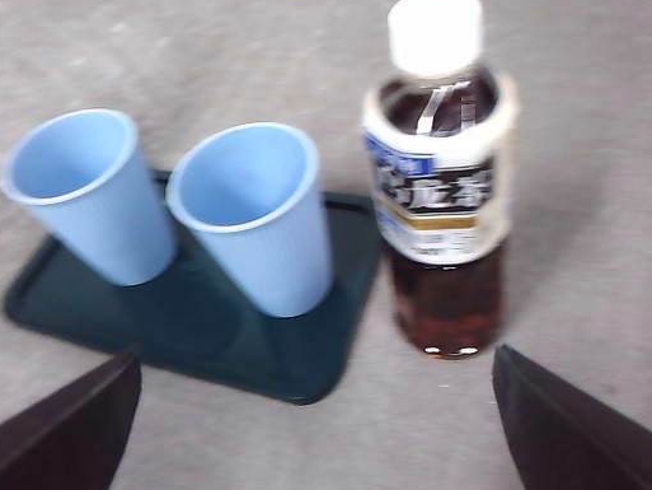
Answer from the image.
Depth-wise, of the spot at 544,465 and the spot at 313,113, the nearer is the spot at 544,465.
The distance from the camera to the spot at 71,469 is 3.7 inches.
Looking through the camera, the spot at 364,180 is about 17.6 inches away.
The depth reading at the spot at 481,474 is 12.0 inches.
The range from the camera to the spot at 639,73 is 18.3 inches.
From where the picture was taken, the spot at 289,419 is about 13.4 inches away.
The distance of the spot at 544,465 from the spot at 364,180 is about 14.1 inches.
